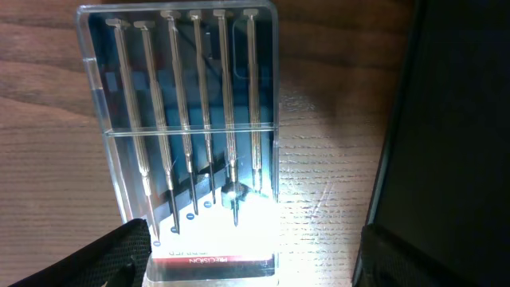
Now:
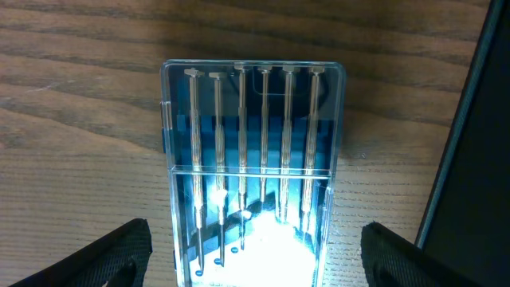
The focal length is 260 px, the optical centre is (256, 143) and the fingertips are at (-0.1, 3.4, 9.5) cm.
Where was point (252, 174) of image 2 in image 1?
[195, 131]
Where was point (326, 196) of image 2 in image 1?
[274, 150]
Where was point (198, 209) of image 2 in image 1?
[144, 175]
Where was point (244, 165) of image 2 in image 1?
[186, 124]
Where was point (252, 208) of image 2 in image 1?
[202, 170]
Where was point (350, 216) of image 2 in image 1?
[305, 173]
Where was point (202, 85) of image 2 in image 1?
[130, 38]
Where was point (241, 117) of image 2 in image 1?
[176, 71]
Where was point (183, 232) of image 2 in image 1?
[133, 201]
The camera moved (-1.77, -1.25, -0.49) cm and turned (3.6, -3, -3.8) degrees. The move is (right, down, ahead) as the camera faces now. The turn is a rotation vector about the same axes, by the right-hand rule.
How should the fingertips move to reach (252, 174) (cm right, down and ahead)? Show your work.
In image 1: (195, 131)
Lens distortion: small
With the camera's turn undone = (195, 131) rotated by (-3.6, 3, 3.8) degrees = (210, 144)
Shift in x = 210 - 252 = -42 px
Pixels from centre = 210 - 256 = -46 px
Depth = (focal length · move right - pixels from centre · move ahead) / shift = (260 · (-1.77) - (-46) · (-0.49)) / (-42) = (-460.2 - 22.54) / (-42) = -482.74 / (-42) = 11.5 cm
Right of the camera = (x - centre x) · depth / focal length = (252 - 256) · 11.5 / 260 = -0.2 cm
Down from the camera = (y - centre y) · depth / focal length = (174 - 143) · 11.5 / 260 = 1.4 cm
From the fingertips = (right, down, depth) - fingertips = (-0.2, 1.4, 11.5) - (-0.1, 3.4, 9.5) = (-0.1, -2.0, 2.0) cm
Between the fingers? no
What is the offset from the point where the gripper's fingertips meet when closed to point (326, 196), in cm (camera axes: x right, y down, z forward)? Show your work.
In image 1: (274, 150)
Lens distortion: small
With the camera's turn undone = (274, 150) rotated by (-3.6, 3, 3.8) degrees = (287, 168)
Shift in x = 287 - 326 = -39 px
Pixels from centre = 287 - 256 = 31 px
Depth = (focal length · move right - pixels from centre · move ahead) / shift = (260 · (-1.77) - 31 · (-0.49)) / (-39) = (-460.2 - (-15.19)) / (-39) = -445.01 / (-39) = 11.4 cm
Right of the camera = (x - centre x) · depth / focal length = (326 - 256) · 11.4 / 260 = 3.1 cm
Down from the camera = (y - centre y) · depth / focal length = (196 - 143) · 11.4 / 260 = 2.3 cm
From the fingertips = (right, down, depth) - fingertips = (3.1, 2.3, 11.4) - (-0.1, 3.4, 9.5) = (3.2, -1.1, 1.9) cm
Between the fingers? no
